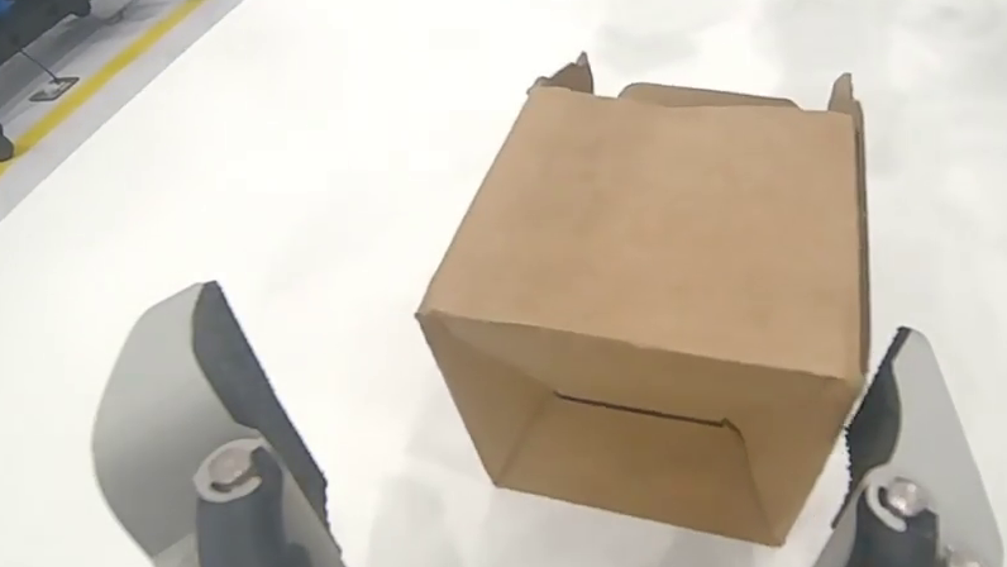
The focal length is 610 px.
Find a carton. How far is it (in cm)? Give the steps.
Pixel: (662, 233)
Edges: (423, 296), (868, 315)
Size in pixels = √((868 - 423)² + (315 - 296)²) = 445 px
Physical size ≈ 8.1 cm
Depth = focal length × physical size / size in pixels = 610 × 8.1 / 445 = 11.1 cm
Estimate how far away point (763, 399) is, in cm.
10.6
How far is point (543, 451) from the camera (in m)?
0.152
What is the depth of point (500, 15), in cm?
37.0
